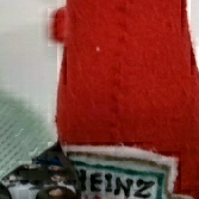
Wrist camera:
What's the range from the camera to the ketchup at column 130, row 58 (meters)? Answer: 0.143 m
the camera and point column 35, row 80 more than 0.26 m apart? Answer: Yes
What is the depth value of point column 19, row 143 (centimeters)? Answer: 41.1 cm
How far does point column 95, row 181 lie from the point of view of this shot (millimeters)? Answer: 138 mm
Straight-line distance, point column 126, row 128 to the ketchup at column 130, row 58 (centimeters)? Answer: 2.7 cm
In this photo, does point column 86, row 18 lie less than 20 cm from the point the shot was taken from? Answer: Yes
